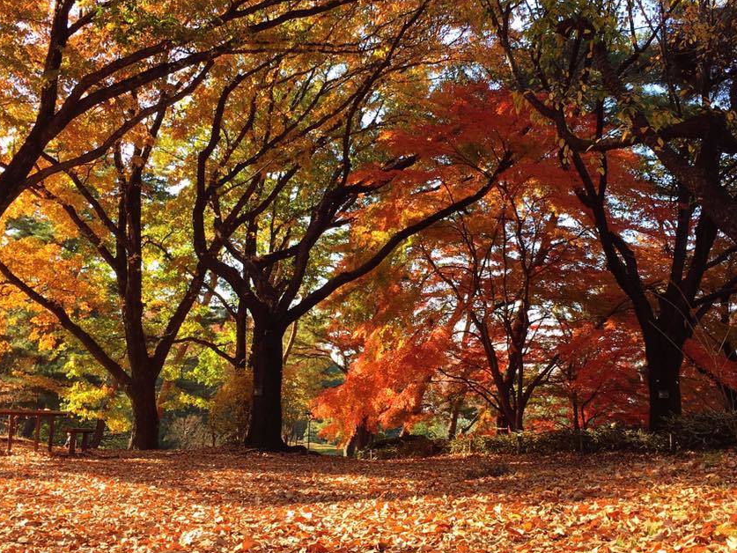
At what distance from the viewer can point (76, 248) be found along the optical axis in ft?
75.0

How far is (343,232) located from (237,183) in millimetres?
5694

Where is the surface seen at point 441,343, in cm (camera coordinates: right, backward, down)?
(150, -1229, 138)

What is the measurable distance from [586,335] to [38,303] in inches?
480

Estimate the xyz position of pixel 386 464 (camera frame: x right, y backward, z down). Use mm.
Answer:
(342, -10982, 3452)

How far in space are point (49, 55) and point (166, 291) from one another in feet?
35.2

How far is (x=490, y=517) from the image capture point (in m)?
4.94

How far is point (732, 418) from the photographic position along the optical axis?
27.2 ft

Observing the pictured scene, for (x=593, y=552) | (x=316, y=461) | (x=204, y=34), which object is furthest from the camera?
(x=316, y=461)

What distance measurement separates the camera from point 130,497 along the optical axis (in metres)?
6.68

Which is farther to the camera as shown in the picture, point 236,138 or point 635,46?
point 236,138

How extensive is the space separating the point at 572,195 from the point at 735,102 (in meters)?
2.94

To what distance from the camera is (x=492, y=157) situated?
34.3ft

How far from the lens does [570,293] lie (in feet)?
39.9

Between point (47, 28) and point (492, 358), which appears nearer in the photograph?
point (47, 28)

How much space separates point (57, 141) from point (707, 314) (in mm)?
14233

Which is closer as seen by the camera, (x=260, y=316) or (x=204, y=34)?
(x=204, y=34)

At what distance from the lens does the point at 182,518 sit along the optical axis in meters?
5.56

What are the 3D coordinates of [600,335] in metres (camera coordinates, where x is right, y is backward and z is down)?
(4.51, -11.54, 1.15)

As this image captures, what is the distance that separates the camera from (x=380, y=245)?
41.5 ft

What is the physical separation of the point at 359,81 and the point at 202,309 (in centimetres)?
1058

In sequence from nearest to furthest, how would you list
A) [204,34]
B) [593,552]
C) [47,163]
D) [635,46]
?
[593,552] → [204,34] → [635,46] → [47,163]

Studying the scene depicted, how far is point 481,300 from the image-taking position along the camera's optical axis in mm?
12252
